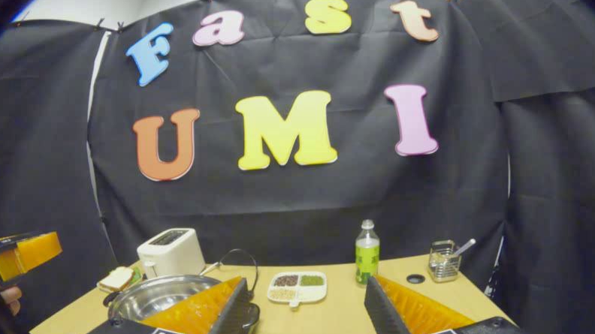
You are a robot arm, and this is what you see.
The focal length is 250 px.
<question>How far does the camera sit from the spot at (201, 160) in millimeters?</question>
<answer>865 mm</answer>
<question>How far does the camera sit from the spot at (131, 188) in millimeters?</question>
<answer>798 mm</answer>
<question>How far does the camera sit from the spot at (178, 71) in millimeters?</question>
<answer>825 mm</answer>
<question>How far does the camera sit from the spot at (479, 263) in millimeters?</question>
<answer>754 mm</answer>
